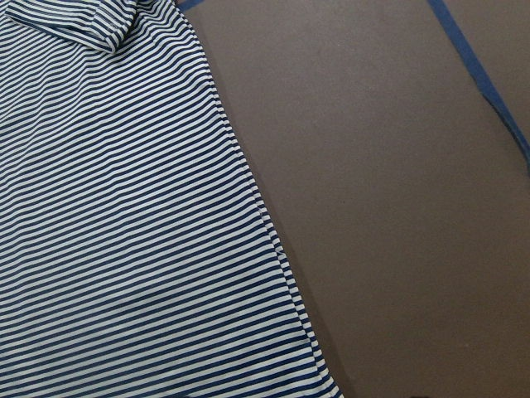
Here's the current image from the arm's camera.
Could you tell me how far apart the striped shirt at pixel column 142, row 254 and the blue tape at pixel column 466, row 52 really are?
roughly 0.291 meters
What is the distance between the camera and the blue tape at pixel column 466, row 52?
I'd estimate 0.279 meters.
